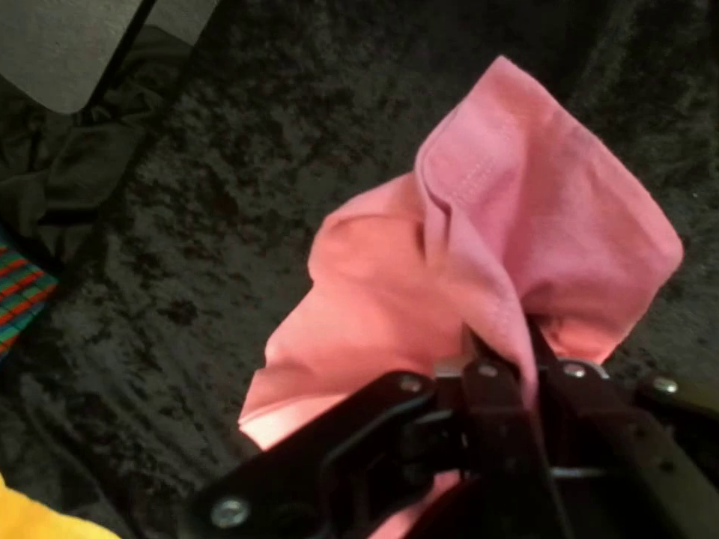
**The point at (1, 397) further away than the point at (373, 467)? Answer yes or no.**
Yes.

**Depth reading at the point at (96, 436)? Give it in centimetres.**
36

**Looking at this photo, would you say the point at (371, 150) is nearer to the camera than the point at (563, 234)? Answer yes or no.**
No.

